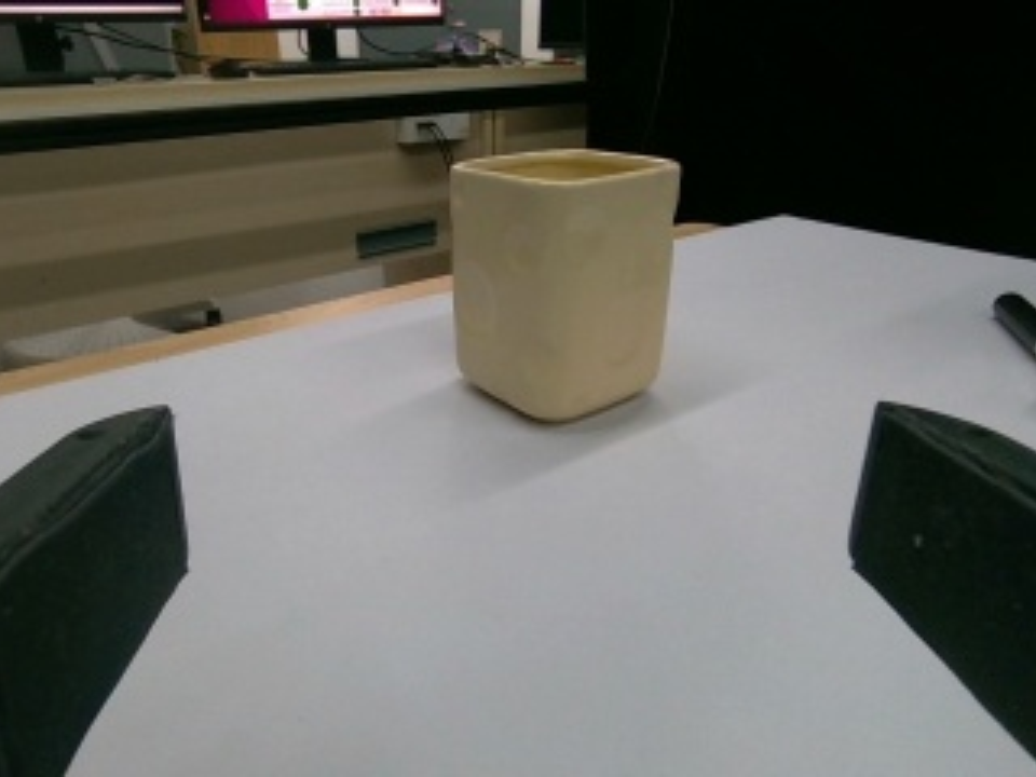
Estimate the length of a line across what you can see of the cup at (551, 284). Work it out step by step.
True size ≈ 9.7 cm
Edges: (454, 284), (668, 284)
Apparent size = 668 - 454 = 214 px
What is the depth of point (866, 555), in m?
0.090
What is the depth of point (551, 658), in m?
0.200
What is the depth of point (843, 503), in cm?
26.2
